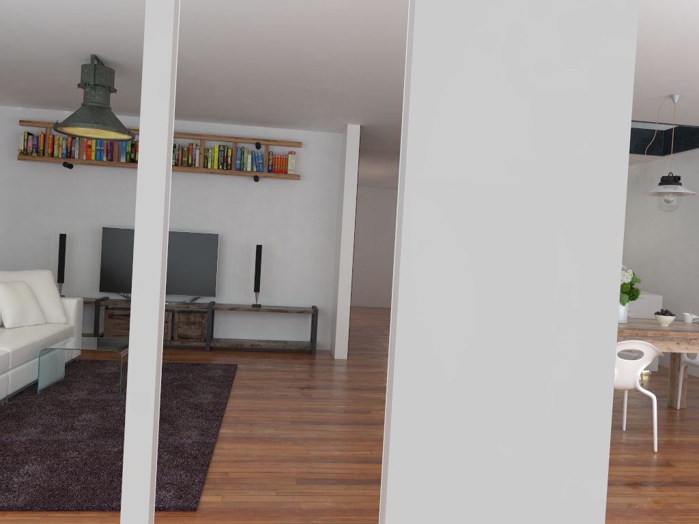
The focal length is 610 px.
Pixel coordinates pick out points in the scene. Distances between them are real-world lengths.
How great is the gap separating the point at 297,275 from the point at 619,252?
508 cm

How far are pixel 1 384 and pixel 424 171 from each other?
3318 mm

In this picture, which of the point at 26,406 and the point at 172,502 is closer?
the point at 172,502

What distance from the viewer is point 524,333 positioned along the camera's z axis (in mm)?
2085

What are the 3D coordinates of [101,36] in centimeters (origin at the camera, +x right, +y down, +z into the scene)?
(-166, -151, 405)

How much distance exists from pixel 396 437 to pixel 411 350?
0.30 metres

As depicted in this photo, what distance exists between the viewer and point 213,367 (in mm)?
5587

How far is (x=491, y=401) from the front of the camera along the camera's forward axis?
207 centimetres

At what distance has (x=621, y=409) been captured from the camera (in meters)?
4.93

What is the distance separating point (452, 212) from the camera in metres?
2.04

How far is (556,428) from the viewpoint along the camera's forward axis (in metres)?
2.11

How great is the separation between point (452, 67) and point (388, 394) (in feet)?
3.71

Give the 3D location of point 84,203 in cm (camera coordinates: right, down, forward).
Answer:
(-290, -64, 664)

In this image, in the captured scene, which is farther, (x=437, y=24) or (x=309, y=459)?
(x=309, y=459)

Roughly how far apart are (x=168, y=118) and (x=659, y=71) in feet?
11.7

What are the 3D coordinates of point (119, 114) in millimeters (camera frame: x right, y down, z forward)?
(-2512, -1609, 6621)

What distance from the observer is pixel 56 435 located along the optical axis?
3453mm

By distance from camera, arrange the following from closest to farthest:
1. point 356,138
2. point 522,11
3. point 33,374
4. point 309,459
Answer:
point 522,11, point 309,459, point 33,374, point 356,138

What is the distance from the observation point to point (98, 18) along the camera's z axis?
12.2ft

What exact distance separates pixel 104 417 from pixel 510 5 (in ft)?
10.9

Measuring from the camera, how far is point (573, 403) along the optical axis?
2114mm

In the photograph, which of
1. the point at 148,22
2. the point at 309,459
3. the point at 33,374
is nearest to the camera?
the point at 148,22

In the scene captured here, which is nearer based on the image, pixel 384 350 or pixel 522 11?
pixel 522 11
